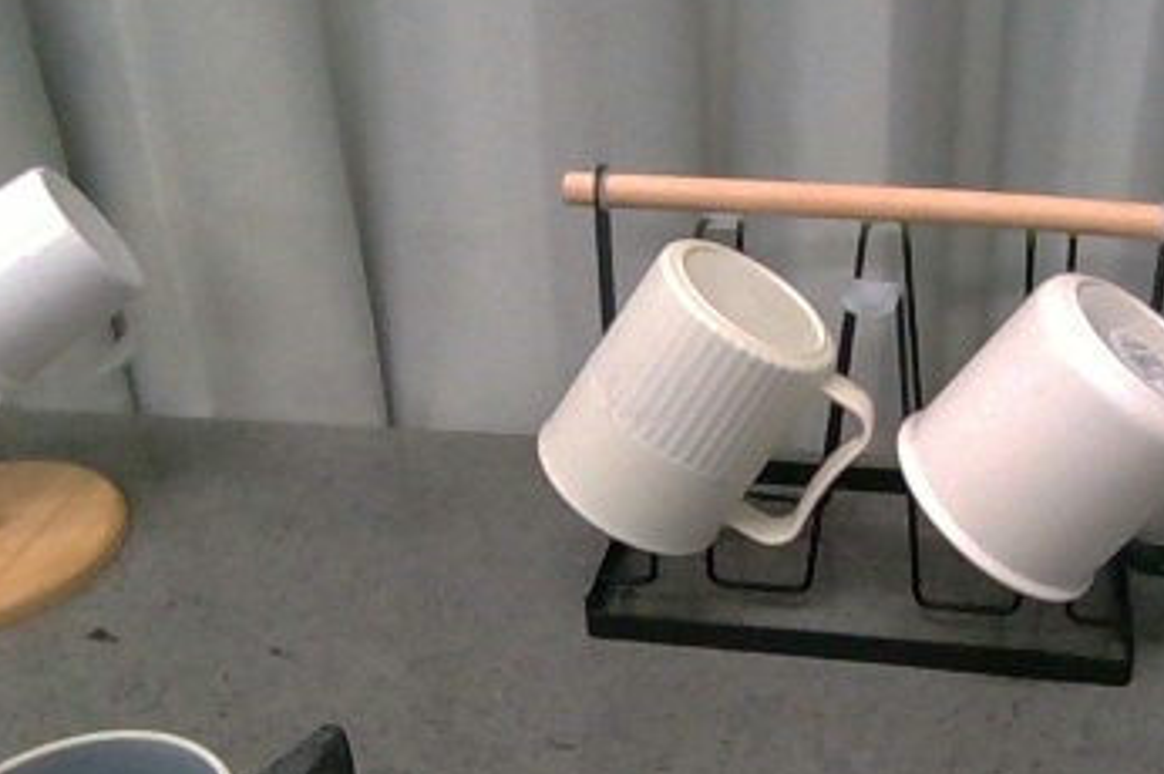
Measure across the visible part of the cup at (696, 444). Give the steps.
True size ~ 11.5 cm
Endpoints: (627, 544), (800, 296)
Size in pixels = sqrt((800 - 627)**2 + (544 - 296)**2) = 302 px
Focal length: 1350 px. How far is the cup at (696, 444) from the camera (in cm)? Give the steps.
Depth = focal length * true size / size in pixels = 1350 * 11.5 / 302 = 51.4 cm
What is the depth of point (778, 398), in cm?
48.6
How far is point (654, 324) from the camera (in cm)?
48.0
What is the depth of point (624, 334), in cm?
49.5
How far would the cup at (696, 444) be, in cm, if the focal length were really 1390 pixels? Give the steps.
Depth = focal length * true size / size in pixels = 1390 * 11.5 / 302 = 52.9 cm
